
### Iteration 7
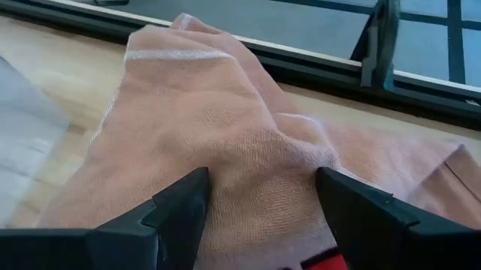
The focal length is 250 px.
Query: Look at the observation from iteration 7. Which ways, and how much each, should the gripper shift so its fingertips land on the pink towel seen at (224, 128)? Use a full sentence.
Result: The TCP reaches the pink towel seen at (224, 128) after a tool-frame translation of 1.9 cm to the left, 1.8 cm up and 1.6 cm forward.

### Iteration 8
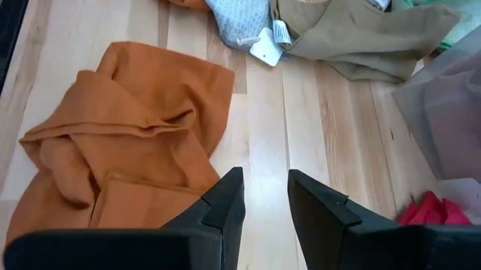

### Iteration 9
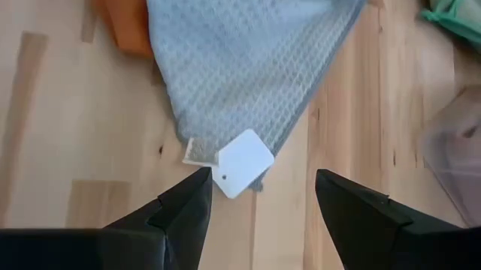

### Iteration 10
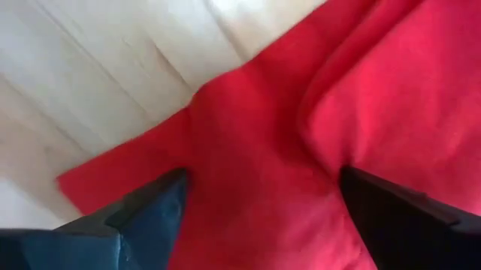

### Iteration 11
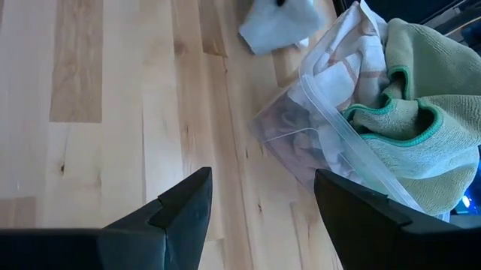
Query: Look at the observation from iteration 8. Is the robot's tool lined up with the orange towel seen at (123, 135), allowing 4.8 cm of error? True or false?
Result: False.
